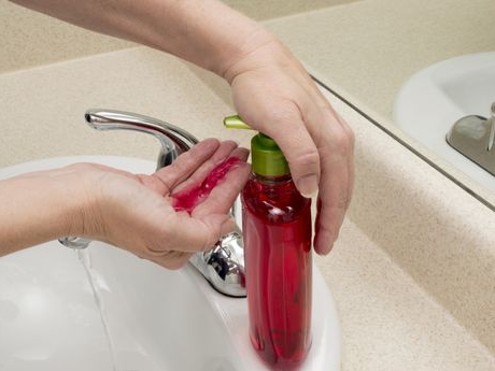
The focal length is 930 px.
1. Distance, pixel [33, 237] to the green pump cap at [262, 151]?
197mm
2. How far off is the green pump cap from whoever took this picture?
704mm
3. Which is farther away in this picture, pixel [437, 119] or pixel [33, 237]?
pixel [437, 119]
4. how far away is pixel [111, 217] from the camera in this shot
752mm
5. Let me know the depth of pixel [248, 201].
741mm
